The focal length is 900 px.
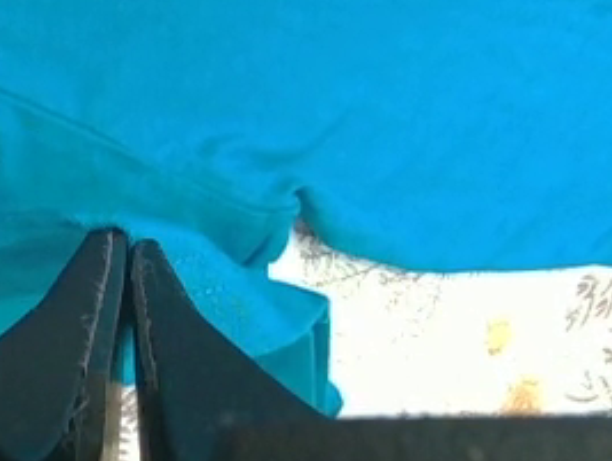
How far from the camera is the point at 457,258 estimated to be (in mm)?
352

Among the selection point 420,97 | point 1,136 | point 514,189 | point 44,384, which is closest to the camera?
point 44,384

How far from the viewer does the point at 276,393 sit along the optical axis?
0.086 meters

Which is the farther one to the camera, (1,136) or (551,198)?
(551,198)

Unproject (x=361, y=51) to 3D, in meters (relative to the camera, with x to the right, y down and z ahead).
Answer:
(0.018, -0.060, 0.306)

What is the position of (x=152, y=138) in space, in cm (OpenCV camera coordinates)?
(-4.3, -2.6, 25.3)

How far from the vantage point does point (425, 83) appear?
0.330 metres

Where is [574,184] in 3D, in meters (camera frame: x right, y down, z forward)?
(0.109, -0.020, 0.401)

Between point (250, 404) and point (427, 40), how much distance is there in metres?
0.264

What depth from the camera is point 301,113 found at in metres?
0.290

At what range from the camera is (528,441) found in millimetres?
35

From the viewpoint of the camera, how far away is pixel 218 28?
0.868 ft

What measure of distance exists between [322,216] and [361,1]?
74mm

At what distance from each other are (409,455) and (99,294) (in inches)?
3.18

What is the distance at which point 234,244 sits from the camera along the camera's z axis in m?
0.272

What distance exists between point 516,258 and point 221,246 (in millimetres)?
151

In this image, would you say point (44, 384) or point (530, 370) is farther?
point (530, 370)

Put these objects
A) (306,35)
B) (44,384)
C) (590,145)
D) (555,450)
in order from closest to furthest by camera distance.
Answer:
1. (555,450)
2. (44,384)
3. (306,35)
4. (590,145)

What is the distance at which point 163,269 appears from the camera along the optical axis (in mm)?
123

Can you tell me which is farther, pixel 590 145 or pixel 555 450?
pixel 590 145

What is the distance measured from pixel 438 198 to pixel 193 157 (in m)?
0.112

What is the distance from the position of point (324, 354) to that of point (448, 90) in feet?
0.352

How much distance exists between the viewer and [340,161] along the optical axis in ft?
0.999
